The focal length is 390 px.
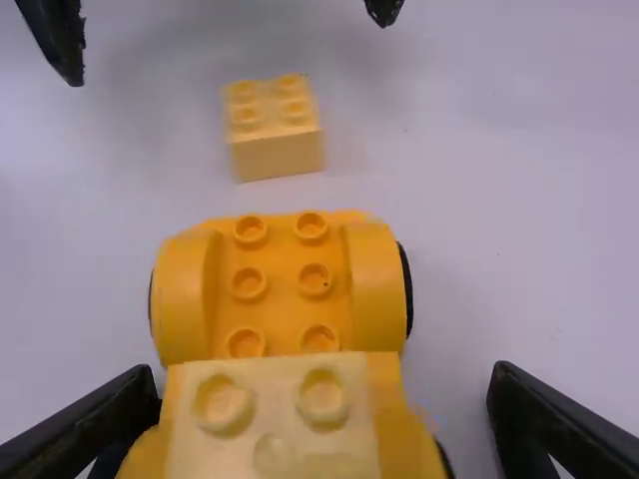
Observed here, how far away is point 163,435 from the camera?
6.7cm

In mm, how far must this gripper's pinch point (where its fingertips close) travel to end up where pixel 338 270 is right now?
29

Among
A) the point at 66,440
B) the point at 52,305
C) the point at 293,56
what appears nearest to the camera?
the point at 66,440

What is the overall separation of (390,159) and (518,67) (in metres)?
0.092

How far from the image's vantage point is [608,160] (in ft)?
0.482

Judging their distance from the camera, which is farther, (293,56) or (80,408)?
(293,56)

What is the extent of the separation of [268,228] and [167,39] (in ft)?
0.530

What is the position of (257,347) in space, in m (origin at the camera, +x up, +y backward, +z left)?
(-0.023, -0.086, 0.014)

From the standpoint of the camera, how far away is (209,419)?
0.063m

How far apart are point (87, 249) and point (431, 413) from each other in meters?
0.116

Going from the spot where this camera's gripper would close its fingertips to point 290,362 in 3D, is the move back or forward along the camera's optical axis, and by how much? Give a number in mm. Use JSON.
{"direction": "back", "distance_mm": 28}

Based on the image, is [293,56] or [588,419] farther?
[293,56]

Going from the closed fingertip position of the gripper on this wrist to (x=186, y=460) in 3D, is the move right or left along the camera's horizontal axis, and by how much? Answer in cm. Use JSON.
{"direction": "left", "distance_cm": 2.1}

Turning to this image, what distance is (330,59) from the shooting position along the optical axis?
191 mm

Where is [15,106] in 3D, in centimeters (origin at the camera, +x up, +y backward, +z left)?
(6.2, -17.5, 13.8)

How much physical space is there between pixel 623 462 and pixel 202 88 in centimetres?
18.9

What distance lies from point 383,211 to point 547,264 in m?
0.054

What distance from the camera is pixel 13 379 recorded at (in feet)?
0.340

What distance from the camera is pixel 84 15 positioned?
0.223 metres

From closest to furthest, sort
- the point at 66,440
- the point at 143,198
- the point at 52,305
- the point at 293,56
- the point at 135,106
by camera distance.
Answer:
1. the point at 66,440
2. the point at 52,305
3. the point at 143,198
4. the point at 135,106
5. the point at 293,56

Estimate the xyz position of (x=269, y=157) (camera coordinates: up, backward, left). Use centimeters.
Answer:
(3.1, -13.7, 1.8)

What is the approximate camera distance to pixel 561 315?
0.363ft

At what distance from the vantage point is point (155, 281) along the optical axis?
0.085 meters

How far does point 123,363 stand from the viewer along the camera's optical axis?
105 millimetres

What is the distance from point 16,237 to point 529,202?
0.580ft

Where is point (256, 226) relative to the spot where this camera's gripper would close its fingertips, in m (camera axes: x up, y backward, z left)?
(0.040, -0.012, 0.018)

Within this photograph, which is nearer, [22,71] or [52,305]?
[52,305]
